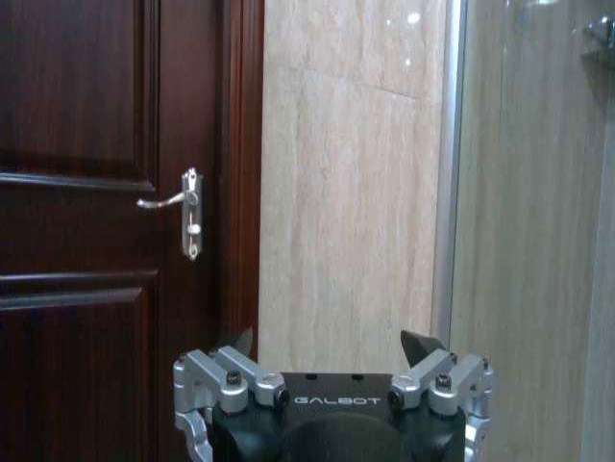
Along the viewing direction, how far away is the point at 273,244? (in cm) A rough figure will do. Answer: Roughly 66 cm
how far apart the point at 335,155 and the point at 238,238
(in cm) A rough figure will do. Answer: Roughly 26 cm
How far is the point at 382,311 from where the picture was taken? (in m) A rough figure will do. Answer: Roughly 0.78 m
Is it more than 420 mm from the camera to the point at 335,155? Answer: Yes
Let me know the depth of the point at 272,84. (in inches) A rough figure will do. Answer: Roughly 25 in
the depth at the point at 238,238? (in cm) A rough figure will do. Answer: Roughly 61 cm
